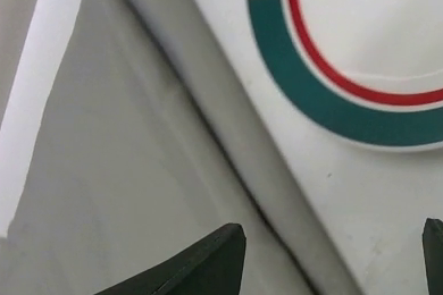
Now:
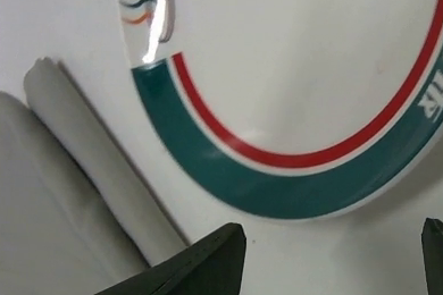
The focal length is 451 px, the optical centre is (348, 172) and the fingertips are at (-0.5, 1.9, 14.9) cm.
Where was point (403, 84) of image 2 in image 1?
out of view
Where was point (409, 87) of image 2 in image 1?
out of view
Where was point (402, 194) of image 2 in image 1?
out of view
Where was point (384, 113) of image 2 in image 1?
out of view
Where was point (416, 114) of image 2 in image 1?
out of view
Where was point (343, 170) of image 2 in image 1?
[437, 112]
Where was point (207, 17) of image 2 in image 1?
out of view
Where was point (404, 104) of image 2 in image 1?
out of view
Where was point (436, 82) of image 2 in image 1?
out of view
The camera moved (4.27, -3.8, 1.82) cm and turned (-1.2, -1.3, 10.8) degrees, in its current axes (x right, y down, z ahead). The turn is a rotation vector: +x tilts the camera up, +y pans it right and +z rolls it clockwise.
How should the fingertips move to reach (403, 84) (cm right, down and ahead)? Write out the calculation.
In image 1: out of view, so can't triangulate
Depth ~ 15.6 cm
Right of the camera = (x - centre x) * depth / focal length = (403 - 348) * 15.6 / 451 = 1.9 cm
Down from the camera = (y - centre y) * depth / focal length = (84 - 172) * 15.6 / 451 = -3.0 cm
Offset = (right, down, depth) - fingertips = (1.9, -3.0, 15.6) - (-0.5, 1.9, 14.9) = (2.4, -4.9, 0.7) cm
Is that point where the fingertips would close? no
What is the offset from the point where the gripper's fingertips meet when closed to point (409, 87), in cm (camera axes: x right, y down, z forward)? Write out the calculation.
In image 1: out of view, so can't triangulate
Depth ~ 15.3 cm
Right of the camera = (x - centre x) * depth / focal length = (409 - 348) * 15.3 / 451 = 2.1 cm
Down from the camera = (y - centre y) * depth / focal length = (87 - 172) * 15.3 / 451 = -2.9 cm
Offset = (right, down, depth) - fingertips = (2.1, -2.9, 15.3) - (-0.5, 1.9, 14.9) = (2.6, -4.8, 0.4) cm
Is that point where the fingertips would close? no
